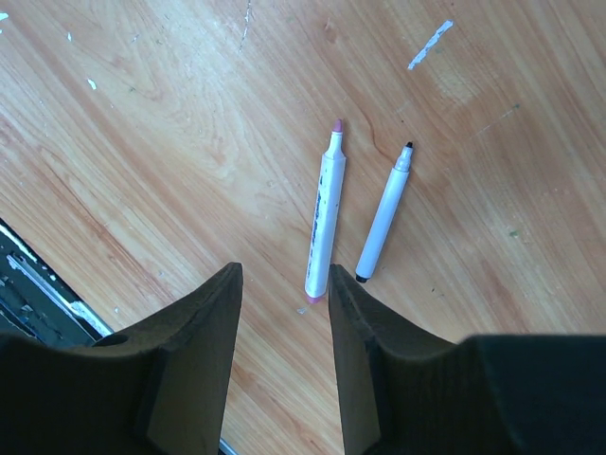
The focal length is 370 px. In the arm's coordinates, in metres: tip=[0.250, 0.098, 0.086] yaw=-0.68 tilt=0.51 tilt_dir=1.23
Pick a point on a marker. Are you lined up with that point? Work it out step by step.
Marker: at (396, 182)
Where the gripper would land: (312, 211)
Offset right in the image ≈ 0.045 m
Offset up in the image ≈ 0.022 m
Image right, in the arm's axes = (cos(yaw), sin(yaw)) = (cos(-0.68), sin(-0.68)) = (0.778, -0.629)
Image up, in the arm's axes = (-sin(yaw), cos(yaw)) = (0.629, 0.778)
Move = offset right * image right + offset up * image up = 0.045 * (0.778, -0.629) + 0.022 * (0.629, 0.778) = (0.049, -0.011) m
Goal = tip + move = (0.250, 0.098) + (0.049, -0.011) = (0.299, 0.087) m
Distance to move = sqrt(0.049^2 + (-0.011)^2) = 0.050 m
Lined up (within 0.02 m)? 0.050 >= 0.02, so no
